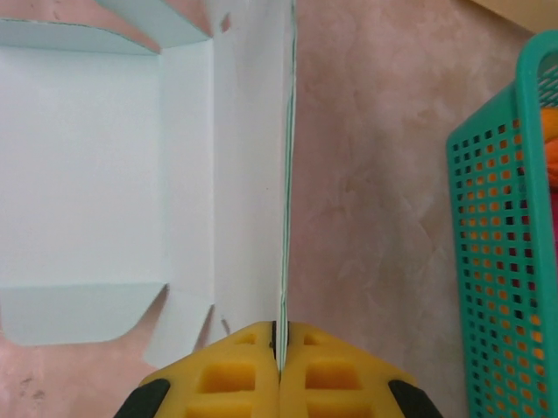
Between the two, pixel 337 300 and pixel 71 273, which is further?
pixel 337 300

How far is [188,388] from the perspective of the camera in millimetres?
61

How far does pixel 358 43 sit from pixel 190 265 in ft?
0.751

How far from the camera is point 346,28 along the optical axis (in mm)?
291

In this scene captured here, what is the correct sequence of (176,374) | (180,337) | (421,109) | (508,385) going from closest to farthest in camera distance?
(176,374) → (180,337) → (508,385) → (421,109)

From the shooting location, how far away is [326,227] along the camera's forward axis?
27.2 cm

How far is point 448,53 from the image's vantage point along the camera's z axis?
1.053 ft

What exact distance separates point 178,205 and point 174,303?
6.2 centimetres

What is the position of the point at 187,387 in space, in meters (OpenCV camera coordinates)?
(-0.016, 0.032, 0.061)

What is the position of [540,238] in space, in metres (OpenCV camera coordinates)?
(0.152, 0.017, 0.199)

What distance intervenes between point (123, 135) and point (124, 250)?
0.239ft

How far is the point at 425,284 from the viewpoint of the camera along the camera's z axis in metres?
0.295

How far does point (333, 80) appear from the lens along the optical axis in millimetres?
283

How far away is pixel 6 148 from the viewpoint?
203mm

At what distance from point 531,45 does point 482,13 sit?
167mm

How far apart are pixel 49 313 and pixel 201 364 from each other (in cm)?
16.8

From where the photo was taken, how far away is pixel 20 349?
20.6cm

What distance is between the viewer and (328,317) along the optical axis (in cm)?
26.7

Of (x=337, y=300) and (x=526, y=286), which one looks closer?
(x=526, y=286)

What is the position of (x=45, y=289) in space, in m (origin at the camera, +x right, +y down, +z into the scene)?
(-0.140, 0.048, 0.204)

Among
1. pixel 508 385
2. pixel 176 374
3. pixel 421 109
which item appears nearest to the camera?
pixel 176 374

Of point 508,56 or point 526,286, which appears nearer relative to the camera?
point 526,286

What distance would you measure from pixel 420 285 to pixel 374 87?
174mm
